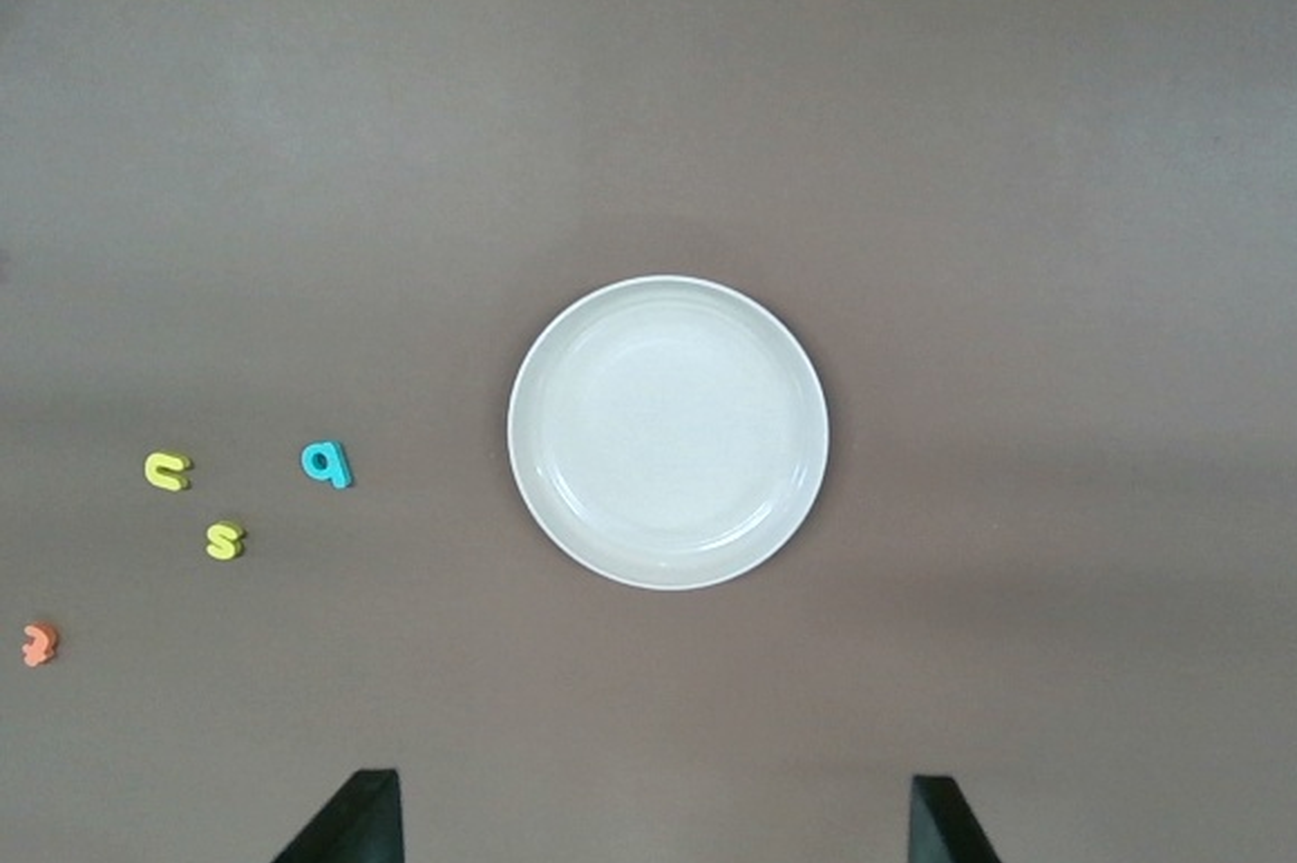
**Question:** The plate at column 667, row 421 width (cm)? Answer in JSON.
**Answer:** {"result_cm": 19.8}

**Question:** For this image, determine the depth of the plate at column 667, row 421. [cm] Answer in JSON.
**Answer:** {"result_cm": 55.3}

